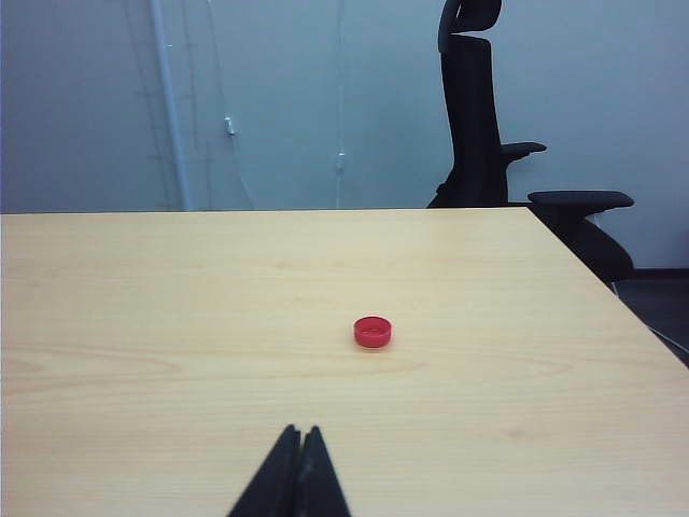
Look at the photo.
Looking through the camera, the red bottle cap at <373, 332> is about 0.42 m away.
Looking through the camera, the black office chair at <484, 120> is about 1.23 m away.
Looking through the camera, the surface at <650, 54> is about 1.74 m away.
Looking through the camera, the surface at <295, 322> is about 0.45 m away.
